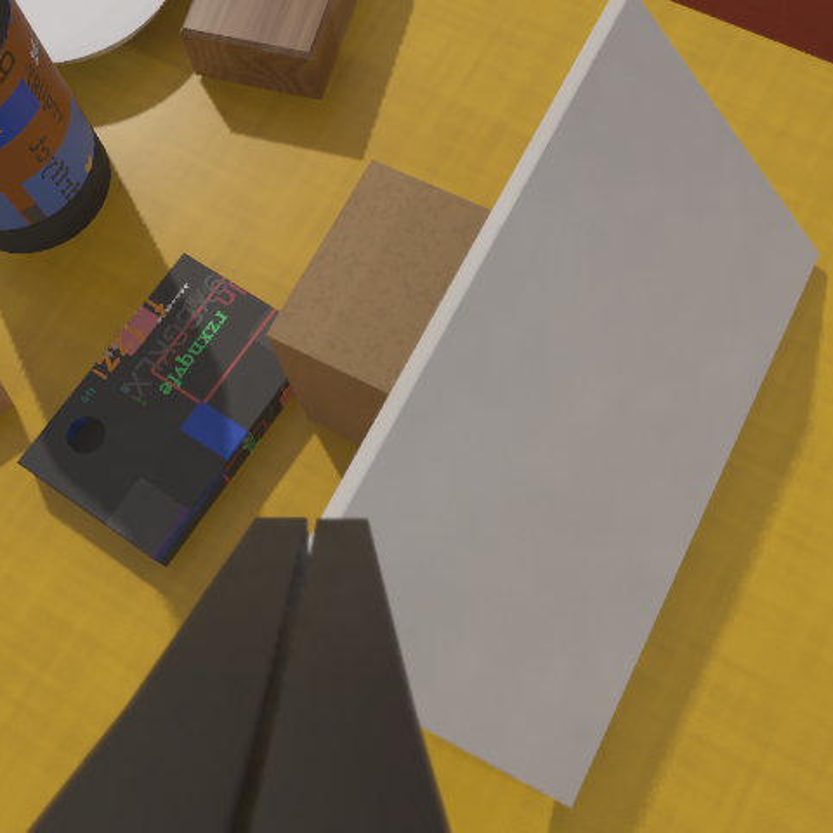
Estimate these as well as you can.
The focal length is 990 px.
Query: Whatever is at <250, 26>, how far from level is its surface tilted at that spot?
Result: 0°
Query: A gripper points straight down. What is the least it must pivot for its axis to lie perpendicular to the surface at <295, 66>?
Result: 90°
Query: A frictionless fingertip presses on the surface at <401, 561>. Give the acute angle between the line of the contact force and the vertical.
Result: 46°
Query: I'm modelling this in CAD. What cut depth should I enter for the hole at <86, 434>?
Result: 0.5 cm
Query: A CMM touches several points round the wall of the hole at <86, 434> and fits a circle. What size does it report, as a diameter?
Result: 1.1 cm
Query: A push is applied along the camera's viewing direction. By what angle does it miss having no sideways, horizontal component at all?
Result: 18°
